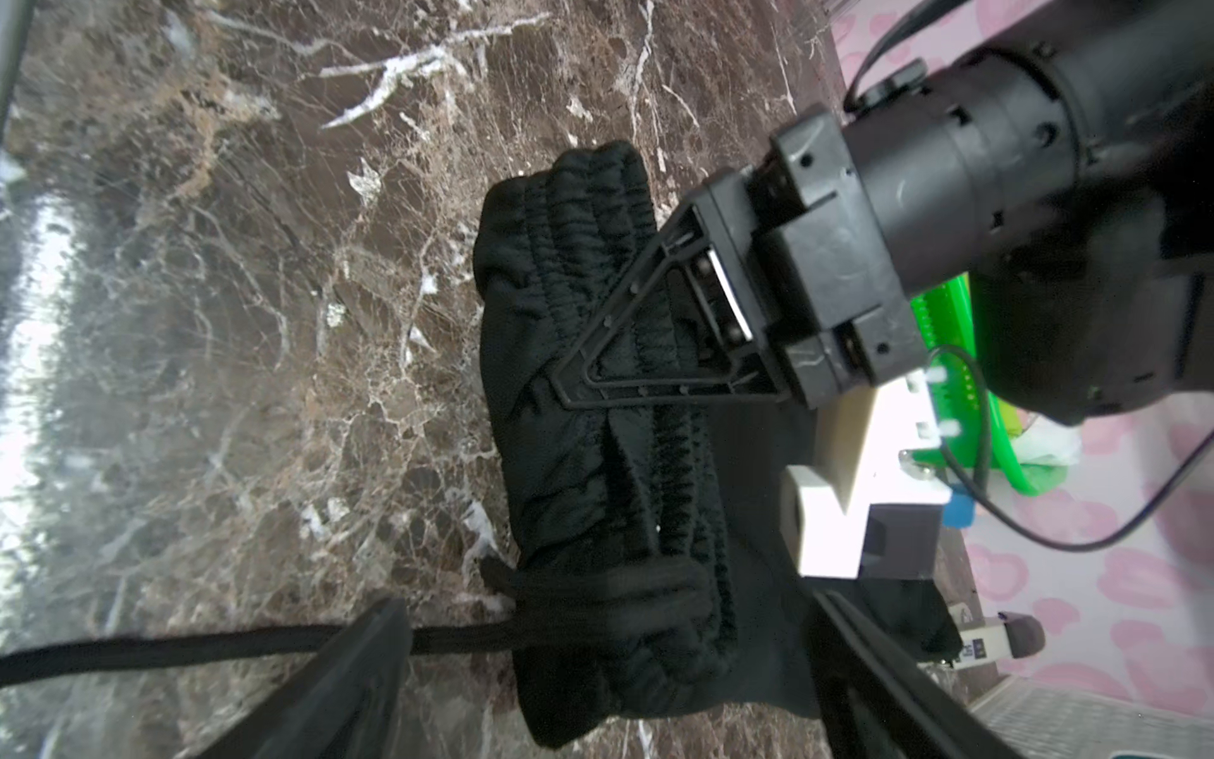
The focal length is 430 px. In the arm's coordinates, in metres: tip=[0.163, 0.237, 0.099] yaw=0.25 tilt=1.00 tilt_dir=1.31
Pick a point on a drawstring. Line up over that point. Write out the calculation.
Drawstring: at (197, 646)
Going straight down, the gripper lands at: (462, 592)
Offset right in the image ≈ -0.074 m
Offset up in the image ≈ -0.011 m
Image right, in the arm's axes = (cos(yaw), sin(yaw)) = (cos(0.25), sin(0.25)) = (0.969, 0.247)
Image up, in the arm's axes = (-sin(yaw), cos(yaw)) = (-0.247, 0.969)
Move = offset right · image right + offset up · image up = -0.074 · (0.969, 0.247) + (-0.011) · (-0.247, 0.969) = (-0.069, -0.029) m
Target = tip + move = (0.163, 0.237) + (-0.069, -0.029) = (0.094, 0.208) m
Distance to move = √((-0.069)² + (-0.029)²) = 0.075 m
Lined up before moving (within 0.02 m)? 0.075 ≥ 0.02, so no
